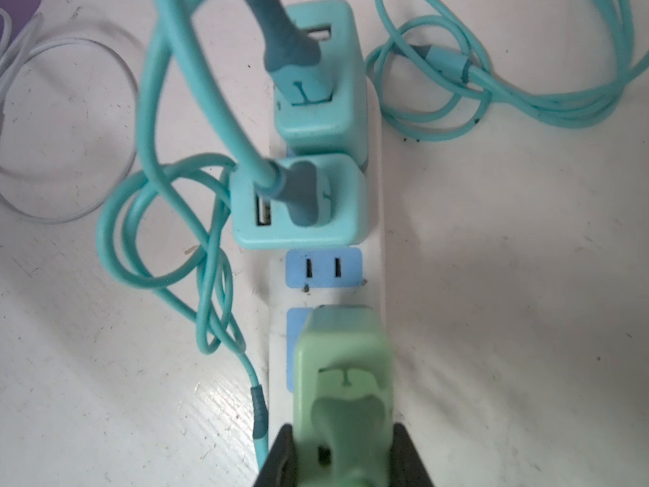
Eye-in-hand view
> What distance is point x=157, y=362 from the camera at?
180 millimetres
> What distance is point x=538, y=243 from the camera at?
151 millimetres
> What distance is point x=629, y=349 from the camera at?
140 millimetres
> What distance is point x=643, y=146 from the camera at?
147 millimetres
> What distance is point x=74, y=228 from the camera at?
197 millimetres
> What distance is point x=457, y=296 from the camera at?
156 millimetres
